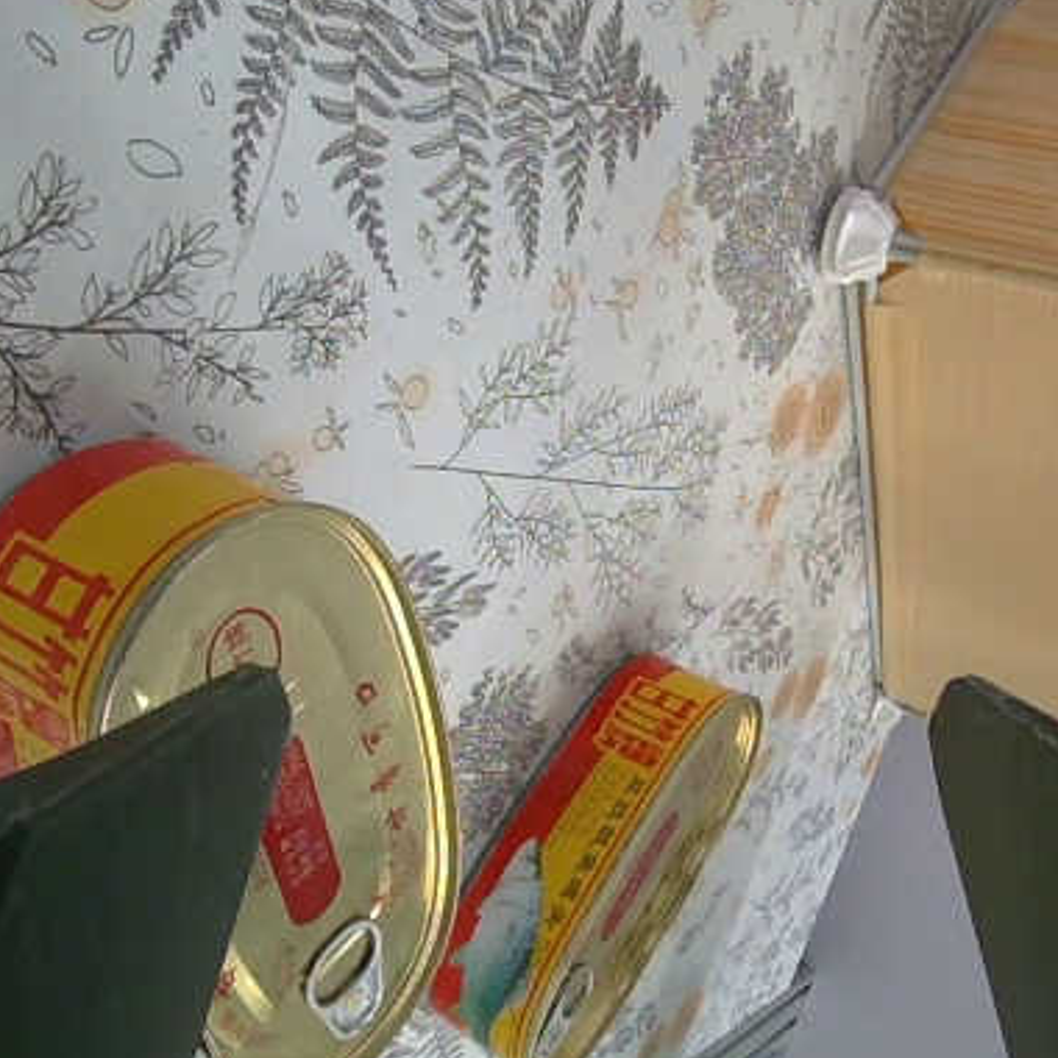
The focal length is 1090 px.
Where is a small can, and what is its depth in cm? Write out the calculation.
Location: (574, 895)
Endpoints: (486, 1046), (700, 677)
Size in pixels = √((700 − 486)² + (1046 − 677)²) = 427 px
Real size ≈ 13.6 cm
Depth = focal length × real size / size in pixels = 1090 × 13.6 / 427 = 34.7 cm
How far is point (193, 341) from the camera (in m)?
0.20
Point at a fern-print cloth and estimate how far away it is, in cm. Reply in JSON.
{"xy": [388, 190], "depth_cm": 22.1}
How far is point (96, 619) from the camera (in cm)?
15.4
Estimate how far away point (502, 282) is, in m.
0.26
